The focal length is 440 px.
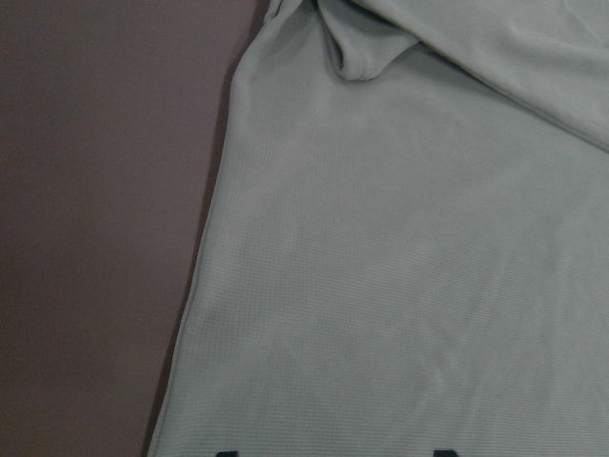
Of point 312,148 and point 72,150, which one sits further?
point 312,148

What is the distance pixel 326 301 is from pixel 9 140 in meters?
0.162

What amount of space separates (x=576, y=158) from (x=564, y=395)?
0.174 m

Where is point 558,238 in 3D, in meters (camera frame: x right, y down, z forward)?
(0.179, 0.005, 0.312)

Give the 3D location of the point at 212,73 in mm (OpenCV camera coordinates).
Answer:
(-48, -82, 231)

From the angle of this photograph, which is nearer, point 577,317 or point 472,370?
point 472,370

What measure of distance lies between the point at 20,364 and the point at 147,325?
1.95 inches

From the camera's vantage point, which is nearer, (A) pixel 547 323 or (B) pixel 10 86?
(B) pixel 10 86

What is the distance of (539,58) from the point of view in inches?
13.19

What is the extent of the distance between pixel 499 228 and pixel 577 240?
0.076m

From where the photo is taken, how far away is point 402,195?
264 millimetres

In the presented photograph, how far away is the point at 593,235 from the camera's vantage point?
328 millimetres

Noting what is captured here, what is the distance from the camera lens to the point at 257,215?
225 millimetres

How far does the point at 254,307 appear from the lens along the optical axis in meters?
0.214

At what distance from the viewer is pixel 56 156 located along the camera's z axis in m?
0.194

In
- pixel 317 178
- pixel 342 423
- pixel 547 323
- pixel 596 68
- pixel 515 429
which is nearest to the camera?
pixel 342 423

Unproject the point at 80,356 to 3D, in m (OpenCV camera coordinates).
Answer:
(-0.094, 0.052, 0.184)

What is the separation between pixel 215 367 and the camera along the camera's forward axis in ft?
0.664

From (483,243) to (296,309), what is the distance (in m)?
0.136

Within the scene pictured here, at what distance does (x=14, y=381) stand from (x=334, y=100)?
0.675ft

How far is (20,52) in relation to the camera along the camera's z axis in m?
0.195

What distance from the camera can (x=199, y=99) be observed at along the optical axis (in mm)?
225

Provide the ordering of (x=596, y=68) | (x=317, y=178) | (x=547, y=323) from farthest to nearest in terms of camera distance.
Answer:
(x=596, y=68), (x=547, y=323), (x=317, y=178)
